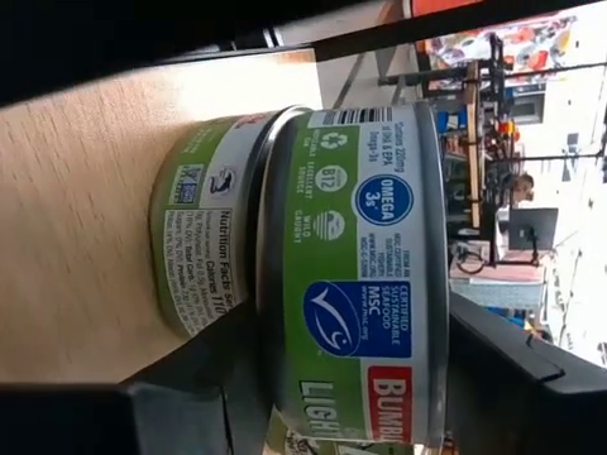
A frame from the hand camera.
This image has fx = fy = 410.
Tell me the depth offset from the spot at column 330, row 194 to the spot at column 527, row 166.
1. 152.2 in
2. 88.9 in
1. 152.2 in

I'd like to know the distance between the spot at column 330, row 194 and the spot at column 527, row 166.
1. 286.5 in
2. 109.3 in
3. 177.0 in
3. 177.0 in

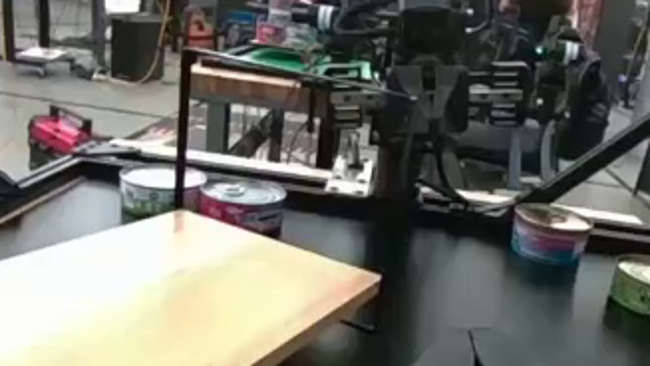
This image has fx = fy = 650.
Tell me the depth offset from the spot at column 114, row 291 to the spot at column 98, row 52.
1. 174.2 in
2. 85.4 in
1. 174.2 in

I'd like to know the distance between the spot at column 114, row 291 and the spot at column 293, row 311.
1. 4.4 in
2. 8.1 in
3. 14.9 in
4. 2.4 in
1. 4.4 in

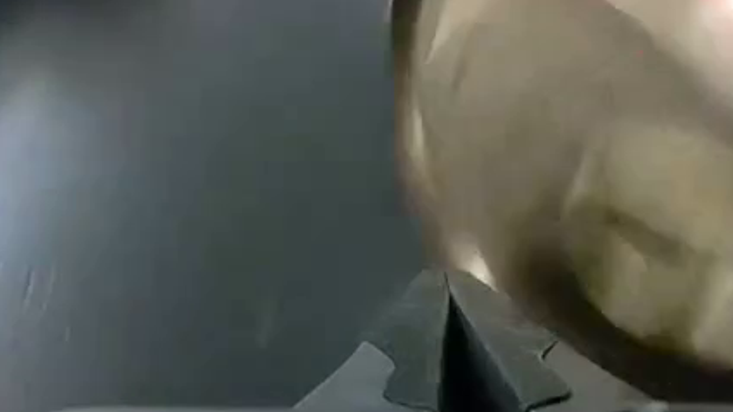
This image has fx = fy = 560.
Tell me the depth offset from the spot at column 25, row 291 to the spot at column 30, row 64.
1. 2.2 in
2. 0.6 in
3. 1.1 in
3. 1.1 in

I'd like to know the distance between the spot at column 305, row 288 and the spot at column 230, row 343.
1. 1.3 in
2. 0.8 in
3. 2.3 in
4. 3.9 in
2. 0.8 in

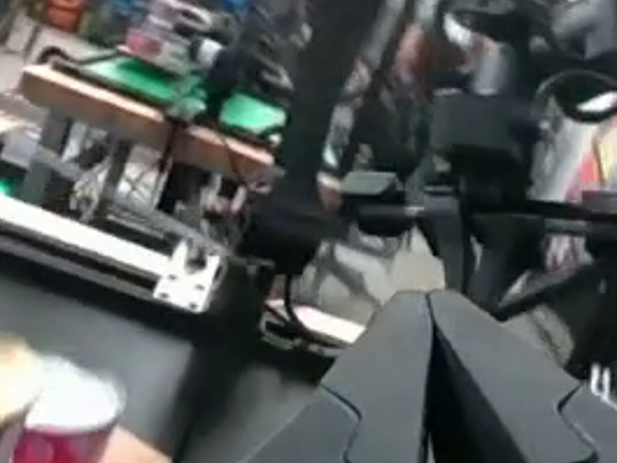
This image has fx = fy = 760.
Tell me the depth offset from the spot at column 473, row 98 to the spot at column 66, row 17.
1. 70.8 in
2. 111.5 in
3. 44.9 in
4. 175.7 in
4. 175.7 in

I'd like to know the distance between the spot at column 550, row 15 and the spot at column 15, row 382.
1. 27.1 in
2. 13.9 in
2. 13.9 in

